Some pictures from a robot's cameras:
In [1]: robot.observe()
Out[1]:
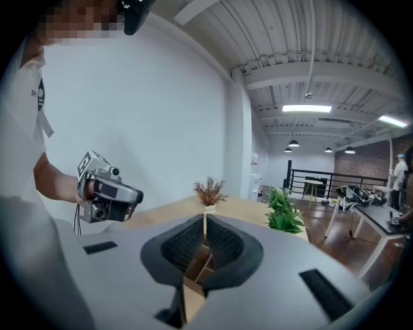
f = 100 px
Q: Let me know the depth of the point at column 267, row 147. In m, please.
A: 4.88 m
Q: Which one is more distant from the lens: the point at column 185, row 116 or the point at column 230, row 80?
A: the point at column 230, row 80
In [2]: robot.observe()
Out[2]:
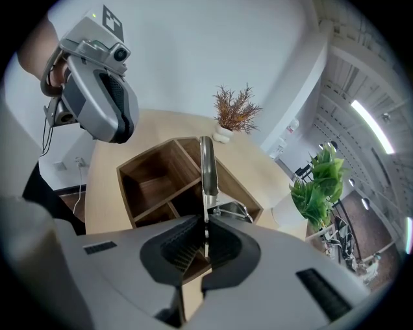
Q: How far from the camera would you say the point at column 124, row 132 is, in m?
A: 0.07 m
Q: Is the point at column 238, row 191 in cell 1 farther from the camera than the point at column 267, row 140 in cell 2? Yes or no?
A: yes
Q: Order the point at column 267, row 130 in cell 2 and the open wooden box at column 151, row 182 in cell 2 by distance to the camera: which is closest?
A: the open wooden box at column 151, row 182 in cell 2
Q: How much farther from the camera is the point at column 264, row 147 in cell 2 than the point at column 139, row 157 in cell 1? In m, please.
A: 0.81 m
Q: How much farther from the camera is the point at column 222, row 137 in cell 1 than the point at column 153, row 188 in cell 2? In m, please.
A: 1.27 m
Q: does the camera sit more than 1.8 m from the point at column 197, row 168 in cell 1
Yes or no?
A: no
